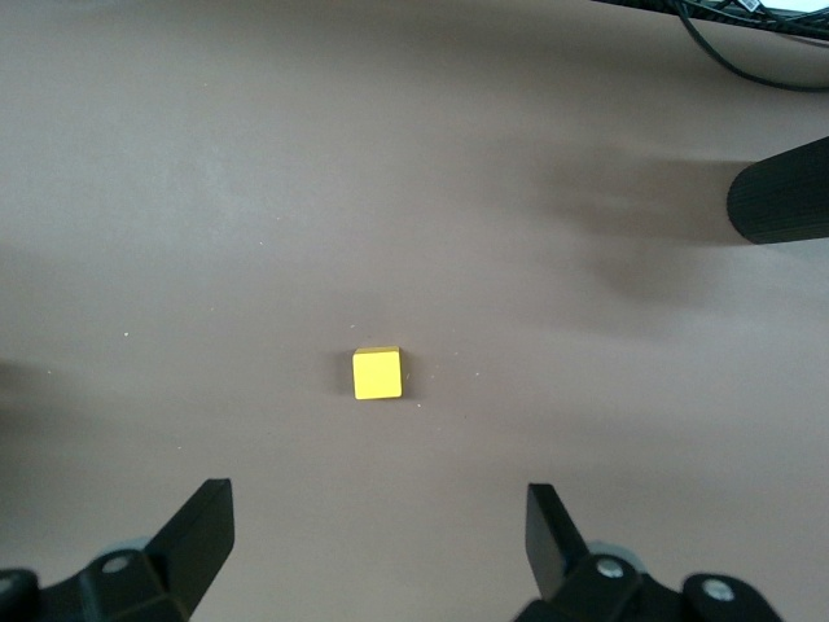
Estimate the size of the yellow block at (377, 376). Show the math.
Physical size ≈ 5.4 cm
Edges: (375, 347), (379, 397)
Size in the image = √((379 - 375)² + (397 - 347)²) = 50 px
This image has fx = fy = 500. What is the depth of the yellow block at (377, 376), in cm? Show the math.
Depth = focal length × physical size / size in the image = 500 × 5.4 / 50 = 54.0 cm
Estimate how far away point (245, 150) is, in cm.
56.7
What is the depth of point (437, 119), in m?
0.566
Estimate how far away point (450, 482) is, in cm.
59.5
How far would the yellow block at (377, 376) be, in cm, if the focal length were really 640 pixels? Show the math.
Depth = focal length × physical size / size in the image = 640 × 5.4 / 50 = 69.1 cm
